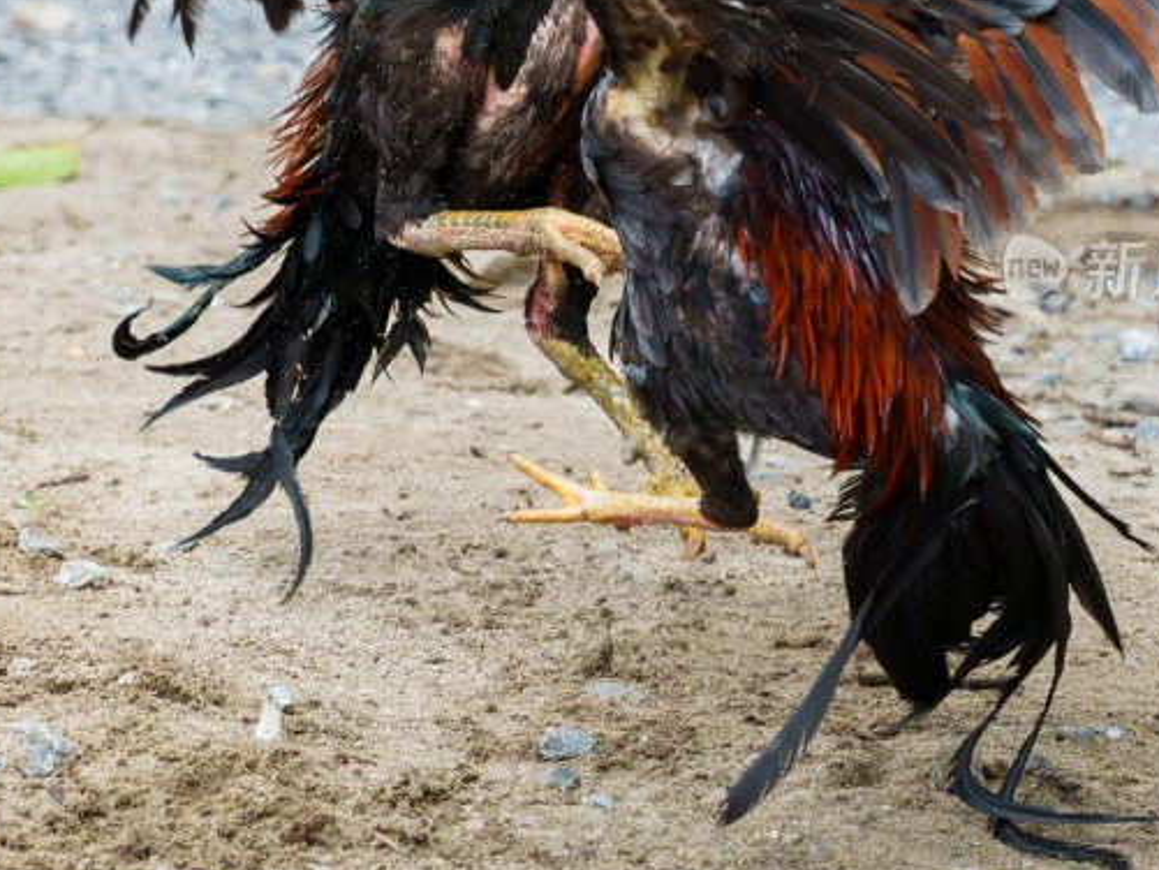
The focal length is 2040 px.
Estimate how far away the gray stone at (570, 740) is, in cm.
268.9
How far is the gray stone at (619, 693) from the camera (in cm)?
286.5
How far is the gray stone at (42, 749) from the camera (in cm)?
249.0
